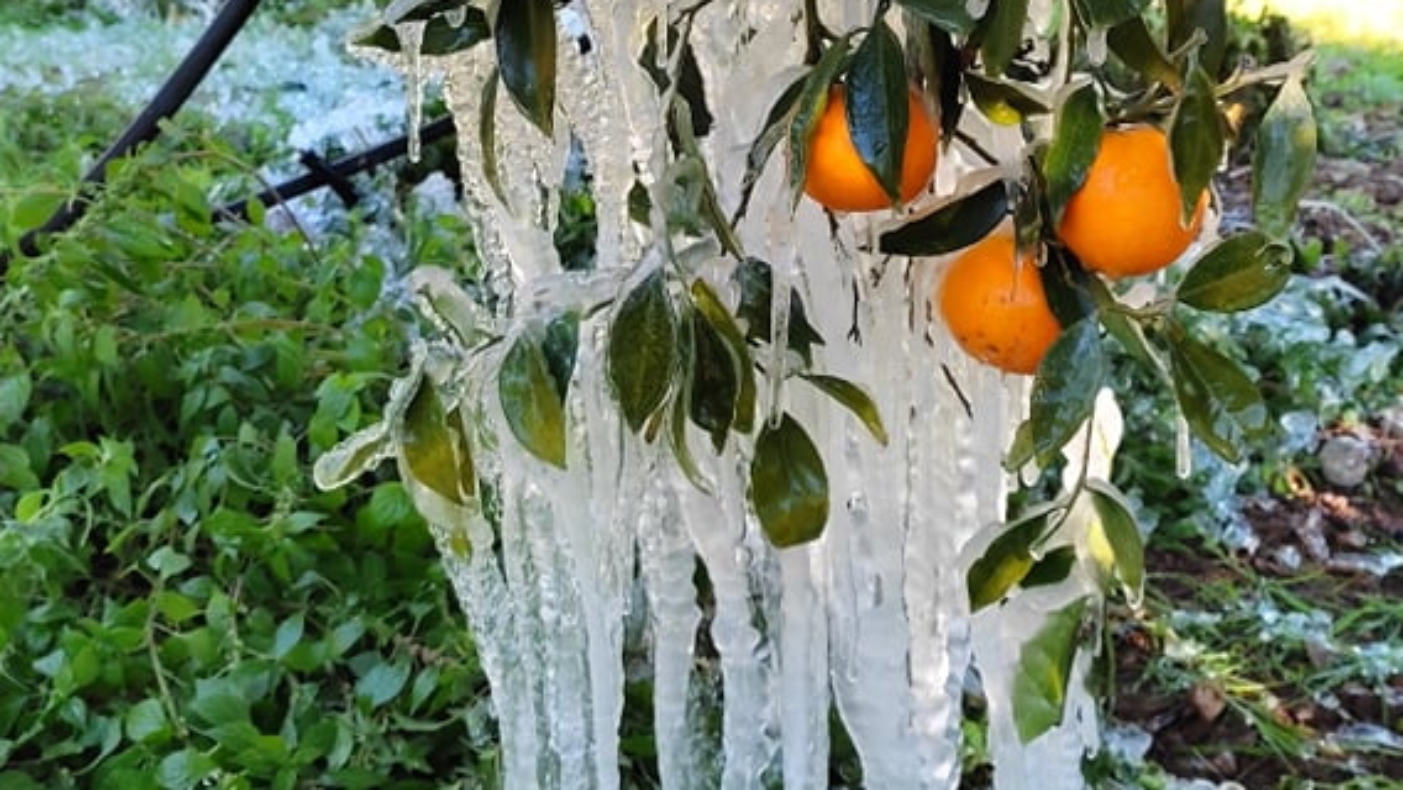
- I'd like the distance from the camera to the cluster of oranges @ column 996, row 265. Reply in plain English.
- Seen from the camera, the cluster of oranges @ column 996, row 265 lies at a depth of 119.7 centimetres.
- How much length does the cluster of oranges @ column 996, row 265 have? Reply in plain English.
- Measured end to end, the cluster of oranges @ column 996, row 265 is approximately 21.8 centimetres.
